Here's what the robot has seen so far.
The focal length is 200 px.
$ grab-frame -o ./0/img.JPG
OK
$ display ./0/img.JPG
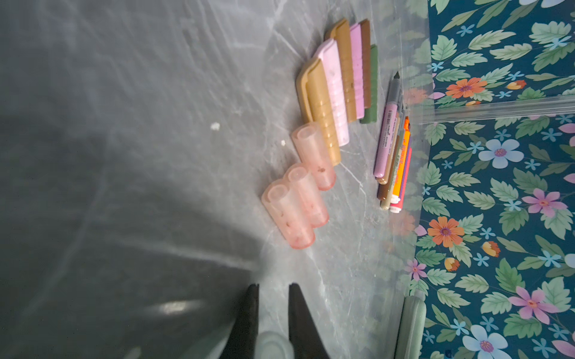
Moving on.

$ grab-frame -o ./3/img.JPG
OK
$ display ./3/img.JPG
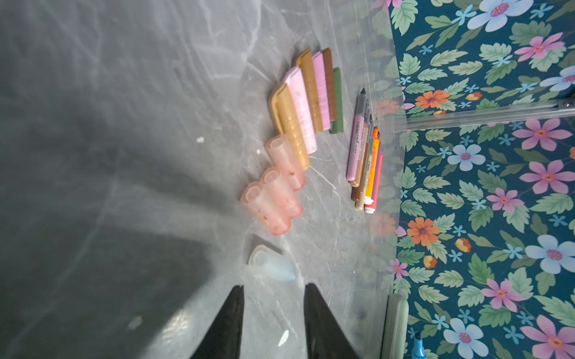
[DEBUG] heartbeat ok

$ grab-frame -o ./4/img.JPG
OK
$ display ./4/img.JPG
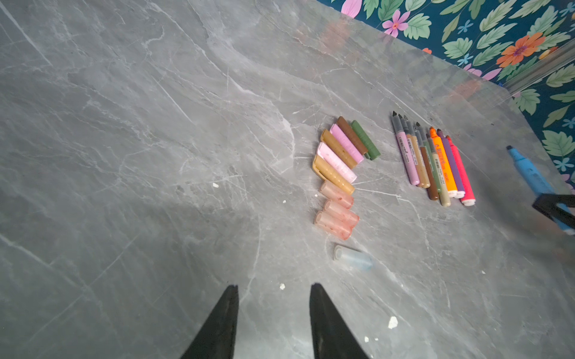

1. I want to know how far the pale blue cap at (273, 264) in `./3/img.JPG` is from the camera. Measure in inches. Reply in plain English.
The z-distance from the camera to the pale blue cap at (273, 264) in `./3/img.JPG` is 5.4 in.
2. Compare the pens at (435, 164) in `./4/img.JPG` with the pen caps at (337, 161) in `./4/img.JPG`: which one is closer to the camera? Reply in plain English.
Of the pens at (435, 164) in `./4/img.JPG` and the pen caps at (337, 161) in `./4/img.JPG`, nearest the camera position is the pen caps.
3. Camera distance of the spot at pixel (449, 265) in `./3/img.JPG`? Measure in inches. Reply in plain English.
The depth of the spot at pixel (449, 265) in `./3/img.JPG` is 24.3 in.
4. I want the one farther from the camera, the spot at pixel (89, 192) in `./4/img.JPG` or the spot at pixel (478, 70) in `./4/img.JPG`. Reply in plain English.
Of the spot at pixel (89, 192) in `./4/img.JPG` and the spot at pixel (478, 70) in `./4/img.JPG`, the one sitting further away is the spot at pixel (478, 70) in `./4/img.JPG`.
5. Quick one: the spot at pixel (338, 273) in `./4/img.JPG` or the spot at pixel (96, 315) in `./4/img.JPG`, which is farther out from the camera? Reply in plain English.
Of the spot at pixel (96, 315) in `./4/img.JPG` and the spot at pixel (338, 273) in `./4/img.JPG`, the one farther from the camera is the spot at pixel (338, 273) in `./4/img.JPG`.
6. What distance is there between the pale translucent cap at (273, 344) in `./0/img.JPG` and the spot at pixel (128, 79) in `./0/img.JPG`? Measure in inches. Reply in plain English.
The vector from the pale translucent cap at (273, 344) in `./0/img.JPG` to the spot at pixel (128, 79) in `./0/img.JPG` has a length of 3.3 in.
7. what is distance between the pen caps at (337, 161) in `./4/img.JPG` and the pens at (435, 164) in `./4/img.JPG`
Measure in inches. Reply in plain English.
From the pen caps at (337, 161) in `./4/img.JPG` to the pens at (435, 164) in `./4/img.JPG` it is 7.4 in.
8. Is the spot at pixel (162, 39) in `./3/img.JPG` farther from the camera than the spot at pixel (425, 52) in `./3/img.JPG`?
No.
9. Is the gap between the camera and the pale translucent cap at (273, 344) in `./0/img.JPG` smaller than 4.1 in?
Yes.
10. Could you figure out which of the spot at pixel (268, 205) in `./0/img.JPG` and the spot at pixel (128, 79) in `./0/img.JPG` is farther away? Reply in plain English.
Of the spot at pixel (268, 205) in `./0/img.JPG` and the spot at pixel (128, 79) in `./0/img.JPG`, the one farther from the camera is the spot at pixel (268, 205) in `./0/img.JPG`.
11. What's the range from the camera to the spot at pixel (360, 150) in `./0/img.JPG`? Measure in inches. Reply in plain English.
Looking through the camera, the spot at pixel (360, 150) in `./0/img.JPG` is about 7.4 in away.
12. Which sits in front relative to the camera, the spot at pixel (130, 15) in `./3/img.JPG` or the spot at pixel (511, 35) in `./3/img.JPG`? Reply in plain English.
Depth-wise, of the spot at pixel (130, 15) in `./3/img.JPG` and the spot at pixel (511, 35) in `./3/img.JPG`, the nearer is the spot at pixel (130, 15) in `./3/img.JPG`.
